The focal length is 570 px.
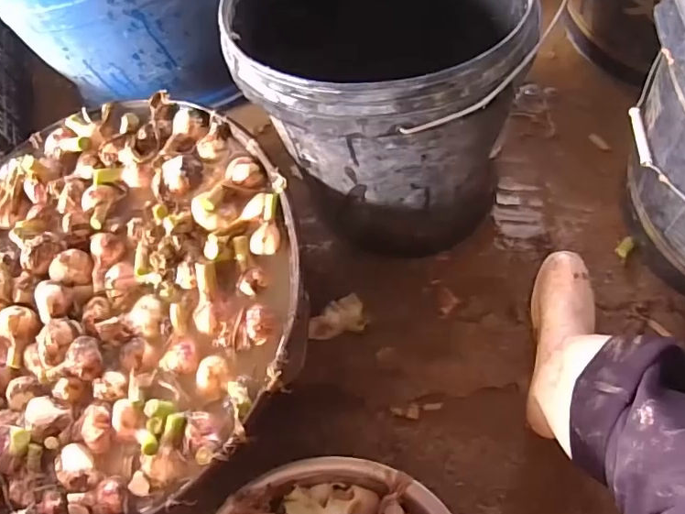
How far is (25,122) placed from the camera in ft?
3.48

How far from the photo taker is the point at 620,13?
29.00 inches

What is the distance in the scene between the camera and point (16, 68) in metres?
1.09

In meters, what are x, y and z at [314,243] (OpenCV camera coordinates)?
(-0.041, -0.020, 0.829)

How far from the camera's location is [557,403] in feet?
1.86

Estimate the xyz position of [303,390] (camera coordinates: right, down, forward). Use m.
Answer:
(-0.051, 0.175, 0.735)

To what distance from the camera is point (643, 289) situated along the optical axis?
708 mm

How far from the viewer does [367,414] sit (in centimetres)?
71.6

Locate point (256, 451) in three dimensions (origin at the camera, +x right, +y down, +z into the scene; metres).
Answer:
(-0.112, 0.256, 0.715)

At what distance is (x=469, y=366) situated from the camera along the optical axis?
0.73 meters

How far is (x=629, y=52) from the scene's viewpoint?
773 millimetres

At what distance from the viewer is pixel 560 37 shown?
3.011ft
